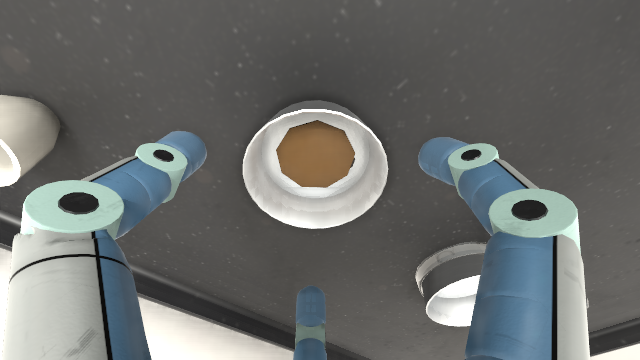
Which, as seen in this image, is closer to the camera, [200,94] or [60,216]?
[60,216]

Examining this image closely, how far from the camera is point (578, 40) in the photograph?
0.469 ft

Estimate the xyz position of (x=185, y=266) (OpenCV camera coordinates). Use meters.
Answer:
(-0.134, 0.086, 0.257)

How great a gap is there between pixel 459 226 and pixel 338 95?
0.162 m

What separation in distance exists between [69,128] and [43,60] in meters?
0.042

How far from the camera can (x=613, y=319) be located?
0.334 m

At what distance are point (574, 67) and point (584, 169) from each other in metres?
0.088

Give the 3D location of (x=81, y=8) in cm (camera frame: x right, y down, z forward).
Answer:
(-12.1, -8.7, 13.1)

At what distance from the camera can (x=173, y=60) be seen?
14.6 centimetres

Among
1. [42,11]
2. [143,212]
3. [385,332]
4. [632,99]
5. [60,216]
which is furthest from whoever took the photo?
[385,332]

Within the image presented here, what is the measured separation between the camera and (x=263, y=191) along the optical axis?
7.08 inches

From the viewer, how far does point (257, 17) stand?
0.135m

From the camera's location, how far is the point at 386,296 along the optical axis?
29.4 cm

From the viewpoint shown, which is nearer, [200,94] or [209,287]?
[200,94]

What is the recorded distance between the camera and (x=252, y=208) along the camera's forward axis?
0.698ft

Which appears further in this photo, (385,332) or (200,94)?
(385,332)

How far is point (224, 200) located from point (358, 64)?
14.2 cm

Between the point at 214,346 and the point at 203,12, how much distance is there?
1.102 feet

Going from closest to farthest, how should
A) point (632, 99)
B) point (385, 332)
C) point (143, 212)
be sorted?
point (143, 212), point (632, 99), point (385, 332)

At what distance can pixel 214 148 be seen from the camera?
0.180 metres

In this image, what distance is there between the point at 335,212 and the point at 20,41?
0.207 m

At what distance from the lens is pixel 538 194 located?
68 millimetres

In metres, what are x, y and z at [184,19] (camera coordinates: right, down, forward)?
(-0.071, -0.084, 0.135)
